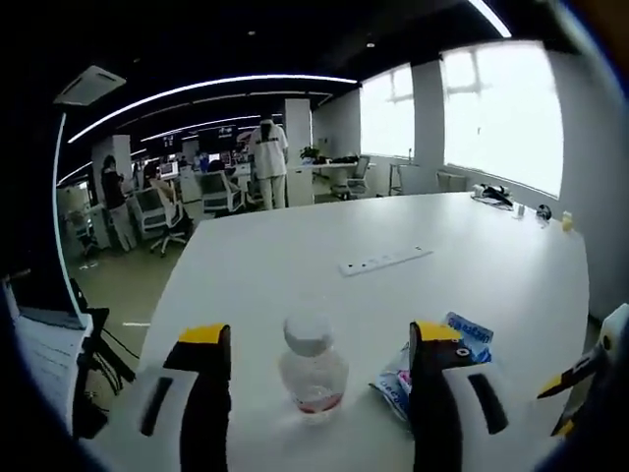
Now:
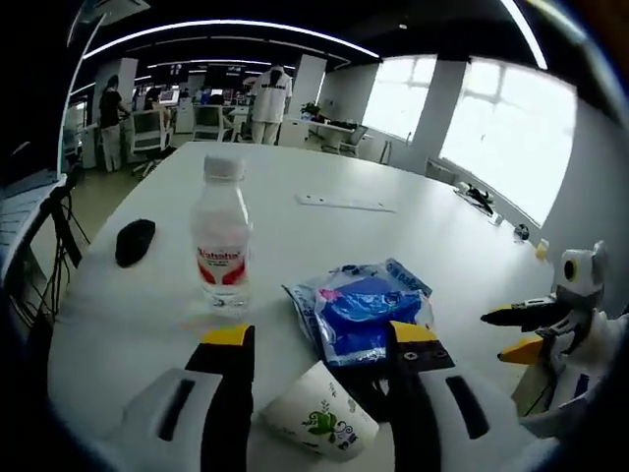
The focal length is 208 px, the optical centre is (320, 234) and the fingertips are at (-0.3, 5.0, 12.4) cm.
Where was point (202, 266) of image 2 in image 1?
[302, 407]
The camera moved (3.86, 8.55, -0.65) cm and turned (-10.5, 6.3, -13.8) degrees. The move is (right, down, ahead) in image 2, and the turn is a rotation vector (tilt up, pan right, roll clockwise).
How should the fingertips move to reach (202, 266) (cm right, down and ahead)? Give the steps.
Match in image 1: (302, 407)
Lens distortion: too large to triangulate
Estimated depth ≈ 15.8 cm
Right of the camera ≈ -10.2 cm
Down from the camera ≈ 2.8 cm
Offset = (right, down, depth) - fingertips = (-10.2, 2.8, 15.8) - (-0.3, 5.0, 12.4) = (-9.9, -2.2, 3.4) cm
Would closing now pinch that exact spot? no
